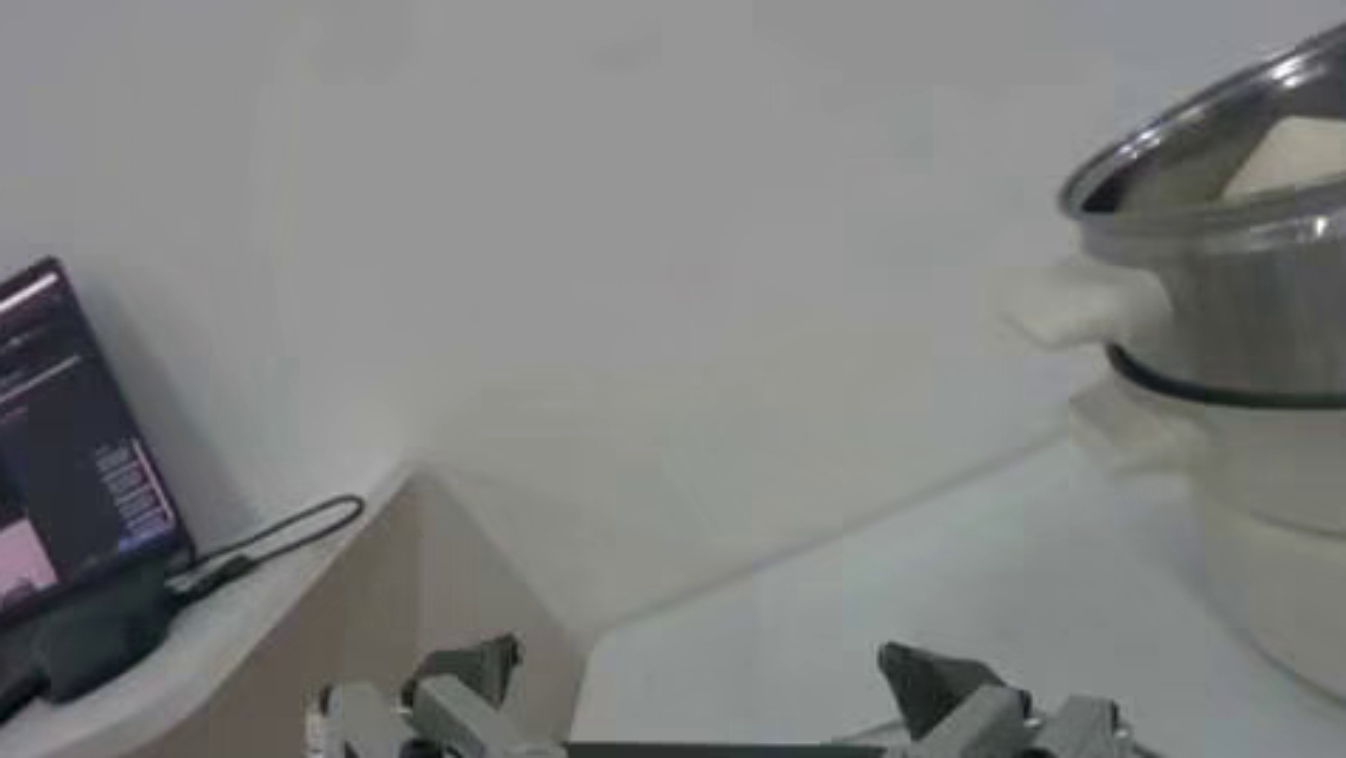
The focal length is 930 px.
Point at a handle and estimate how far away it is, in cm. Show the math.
Location: (1092, 304)
Edges: (1004, 307), (1165, 294)
Span in the image = sqrt((1165 - 1004)^2 + (307 - 294)^2) = 162 px
Actual span ≈ 6.6 cm
Depth = focal length * actual span / span in the image = 930 * 6.6 / 162 = 37.9 cm
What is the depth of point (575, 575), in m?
0.766
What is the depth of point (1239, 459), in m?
0.350
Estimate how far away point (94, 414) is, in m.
0.724
